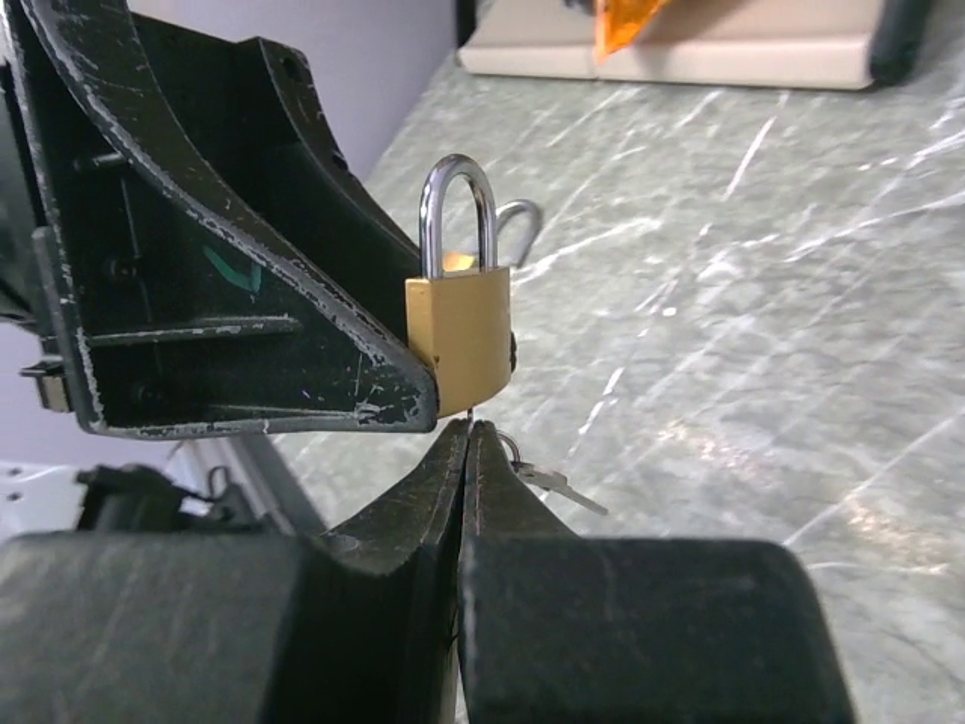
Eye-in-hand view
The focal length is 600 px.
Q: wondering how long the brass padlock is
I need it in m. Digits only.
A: 0.056
